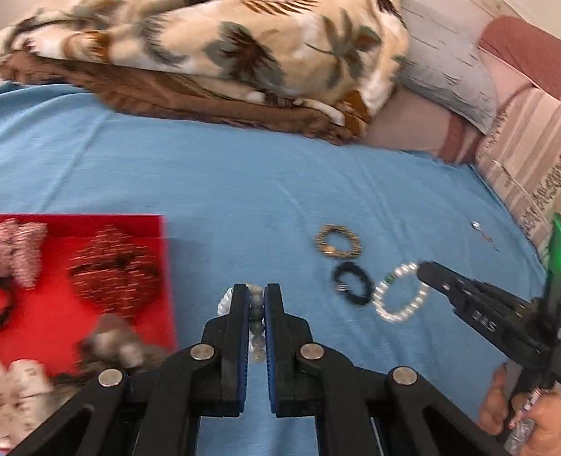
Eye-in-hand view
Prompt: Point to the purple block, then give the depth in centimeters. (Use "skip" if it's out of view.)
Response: skip

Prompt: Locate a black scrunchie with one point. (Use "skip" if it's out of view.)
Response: [350, 281]

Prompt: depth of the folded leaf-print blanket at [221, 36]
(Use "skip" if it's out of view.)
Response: 39.9 cm or so.

